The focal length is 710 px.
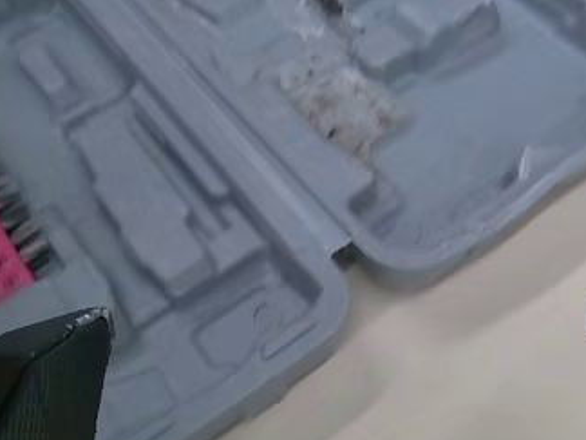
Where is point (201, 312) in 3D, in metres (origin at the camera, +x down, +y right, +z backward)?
(0.025, -0.025, -0.192)

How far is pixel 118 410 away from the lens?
0.587ft

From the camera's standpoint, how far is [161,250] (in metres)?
0.198

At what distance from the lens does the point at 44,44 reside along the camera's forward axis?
0.843 feet

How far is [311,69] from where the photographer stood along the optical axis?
243 millimetres

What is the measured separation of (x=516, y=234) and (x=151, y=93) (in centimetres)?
12.2

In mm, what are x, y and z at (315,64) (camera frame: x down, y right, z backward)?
(-52, 7, -245)

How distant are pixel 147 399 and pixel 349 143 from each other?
0.098 m

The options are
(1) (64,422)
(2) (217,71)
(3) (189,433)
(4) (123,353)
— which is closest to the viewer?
(1) (64,422)

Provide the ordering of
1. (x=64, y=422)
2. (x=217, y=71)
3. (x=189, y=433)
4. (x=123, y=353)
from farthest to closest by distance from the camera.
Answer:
(x=217, y=71) > (x=123, y=353) > (x=189, y=433) > (x=64, y=422)

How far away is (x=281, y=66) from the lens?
246mm

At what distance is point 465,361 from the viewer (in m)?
0.189

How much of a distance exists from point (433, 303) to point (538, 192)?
0.041m

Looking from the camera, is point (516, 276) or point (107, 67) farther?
point (107, 67)

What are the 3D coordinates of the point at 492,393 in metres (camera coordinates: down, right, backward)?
(0.045, 0.052, -0.184)

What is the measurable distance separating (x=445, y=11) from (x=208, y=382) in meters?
0.144

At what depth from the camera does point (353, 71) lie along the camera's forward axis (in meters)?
0.240

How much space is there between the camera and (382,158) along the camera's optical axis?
0.718 ft

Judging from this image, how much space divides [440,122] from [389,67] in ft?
0.084

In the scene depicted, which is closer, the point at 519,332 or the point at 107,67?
the point at 519,332

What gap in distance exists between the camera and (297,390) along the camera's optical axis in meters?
0.188

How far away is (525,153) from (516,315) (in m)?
0.046
